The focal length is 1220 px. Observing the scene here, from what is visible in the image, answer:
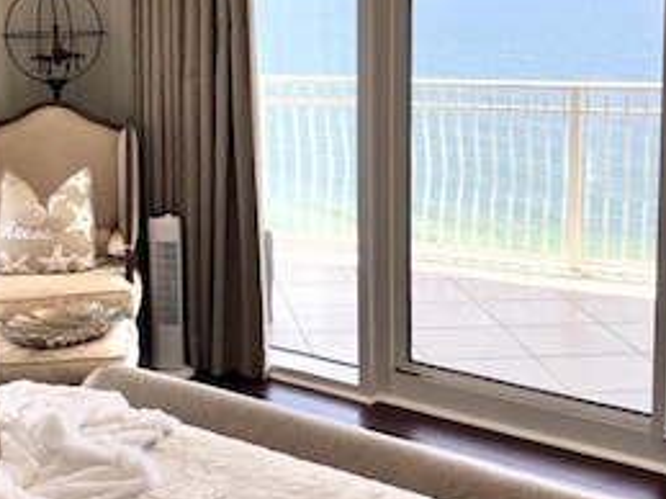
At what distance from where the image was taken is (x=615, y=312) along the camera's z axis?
4315 millimetres

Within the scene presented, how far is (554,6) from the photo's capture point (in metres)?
4.03

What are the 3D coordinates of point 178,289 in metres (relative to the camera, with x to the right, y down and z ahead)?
(-0.58, 0.15, 4.57)

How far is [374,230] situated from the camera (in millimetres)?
4345

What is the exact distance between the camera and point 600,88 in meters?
4.08

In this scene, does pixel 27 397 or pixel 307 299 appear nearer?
pixel 27 397

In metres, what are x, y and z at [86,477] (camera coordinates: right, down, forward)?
(-0.47, 0.43, 2.33)

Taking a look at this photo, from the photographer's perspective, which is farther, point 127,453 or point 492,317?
point 492,317

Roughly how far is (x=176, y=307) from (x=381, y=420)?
2.90 ft

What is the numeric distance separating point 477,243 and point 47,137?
5.50ft

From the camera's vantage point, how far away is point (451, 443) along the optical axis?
409cm

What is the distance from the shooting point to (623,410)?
4.05 metres

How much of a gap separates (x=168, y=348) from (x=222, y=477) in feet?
7.38

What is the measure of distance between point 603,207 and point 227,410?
1934 mm

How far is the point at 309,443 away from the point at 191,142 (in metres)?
2.02

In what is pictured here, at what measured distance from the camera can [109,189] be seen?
14.9 ft

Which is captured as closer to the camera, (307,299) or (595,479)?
(595,479)

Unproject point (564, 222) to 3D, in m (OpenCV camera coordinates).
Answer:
(0.82, -0.10, 4.47)

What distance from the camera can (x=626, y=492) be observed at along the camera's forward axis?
3741mm

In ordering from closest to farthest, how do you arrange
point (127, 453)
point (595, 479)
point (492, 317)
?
1. point (127, 453)
2. point (595, 479)
3. point (492, 317)

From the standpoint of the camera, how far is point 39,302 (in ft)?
13.0

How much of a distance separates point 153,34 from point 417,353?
1.53m

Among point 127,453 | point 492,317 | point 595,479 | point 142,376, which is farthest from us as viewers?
point 492,317
